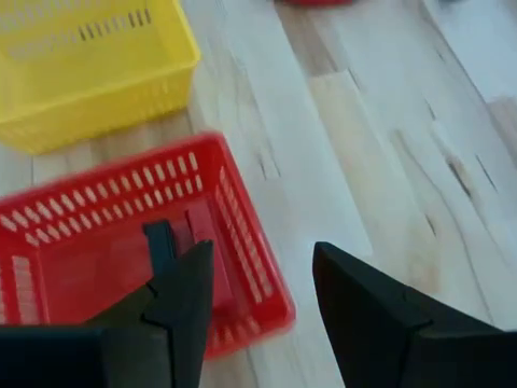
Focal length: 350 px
Query: To center the gripper on the red basket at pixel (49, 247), go left or right?
Result: left
Query: What's the offset between my fingertips and the yellow tray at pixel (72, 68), per axis of my own frame?
Result: left by 14.2 cm, then up by 5.4 cm, then forward by 21.0 cm
Query: Guess how far the red basket is from the lens.
Result: 23.1 cm
